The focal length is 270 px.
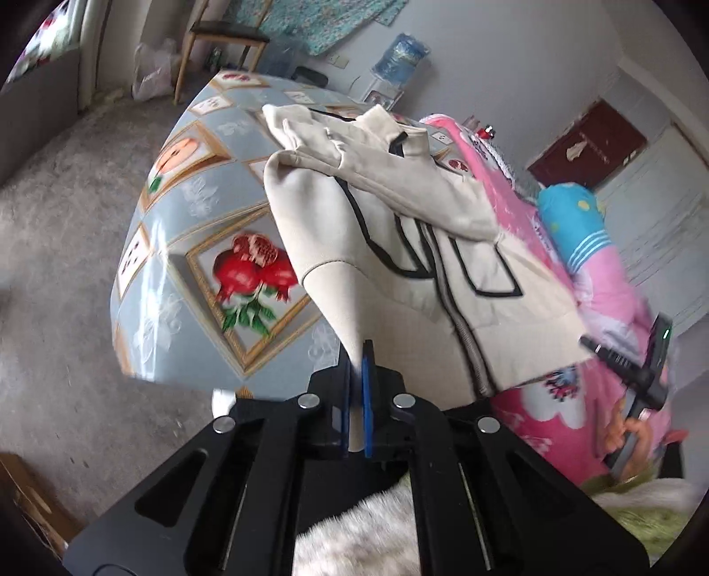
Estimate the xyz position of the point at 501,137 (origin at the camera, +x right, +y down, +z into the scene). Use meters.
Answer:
(1.524, -1.522, 2.275)

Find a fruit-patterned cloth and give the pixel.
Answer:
(199, 248)

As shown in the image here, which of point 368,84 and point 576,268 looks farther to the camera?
point 368,84

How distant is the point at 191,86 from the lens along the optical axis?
1.048 metres

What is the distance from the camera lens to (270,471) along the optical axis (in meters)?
0.051

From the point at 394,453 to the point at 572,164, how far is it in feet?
11.356

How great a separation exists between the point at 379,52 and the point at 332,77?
0.408 metres

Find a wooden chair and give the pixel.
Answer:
(222, 36)

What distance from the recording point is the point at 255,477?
0.048 meters

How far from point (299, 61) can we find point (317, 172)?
189.1 cm

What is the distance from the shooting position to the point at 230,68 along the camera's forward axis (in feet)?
4.093

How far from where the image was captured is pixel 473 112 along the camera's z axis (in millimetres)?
2003

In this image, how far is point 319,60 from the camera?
4.825ft

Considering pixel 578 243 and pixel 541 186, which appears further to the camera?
pixel 541 186

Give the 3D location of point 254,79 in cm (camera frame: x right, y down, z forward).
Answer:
(-21.6, -42.9, 42.8)

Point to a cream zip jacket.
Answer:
(399, 222)

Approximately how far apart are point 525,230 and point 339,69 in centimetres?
179.7

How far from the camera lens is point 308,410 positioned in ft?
0.248

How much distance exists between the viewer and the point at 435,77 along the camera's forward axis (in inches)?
65.66

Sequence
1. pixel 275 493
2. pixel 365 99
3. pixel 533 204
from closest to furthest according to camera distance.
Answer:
1. pixel 275 493
2. pixel 533 204
3. pixel 365 99
